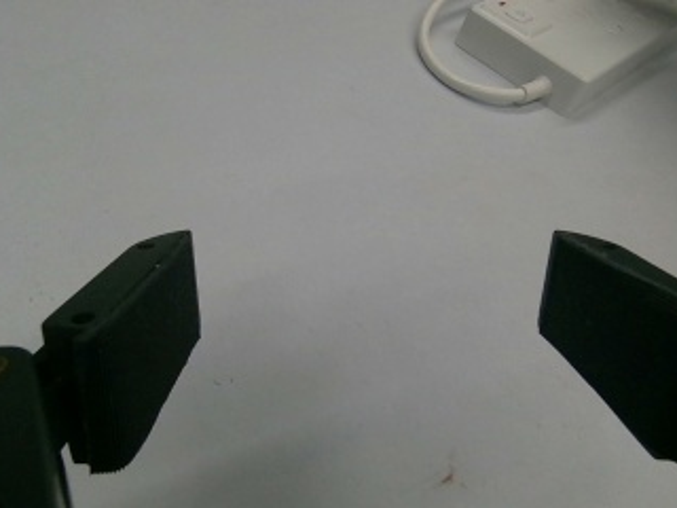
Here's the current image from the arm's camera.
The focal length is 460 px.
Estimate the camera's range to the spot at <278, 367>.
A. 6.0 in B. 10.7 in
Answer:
A
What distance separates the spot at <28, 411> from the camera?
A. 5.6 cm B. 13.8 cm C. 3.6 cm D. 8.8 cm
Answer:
A
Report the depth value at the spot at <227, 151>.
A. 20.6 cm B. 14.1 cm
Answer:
A
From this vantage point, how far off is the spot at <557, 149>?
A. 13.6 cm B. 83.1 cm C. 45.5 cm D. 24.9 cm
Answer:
D
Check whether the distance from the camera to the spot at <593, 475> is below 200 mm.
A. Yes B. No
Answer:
A
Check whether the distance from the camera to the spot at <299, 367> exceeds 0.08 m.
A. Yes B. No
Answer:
A
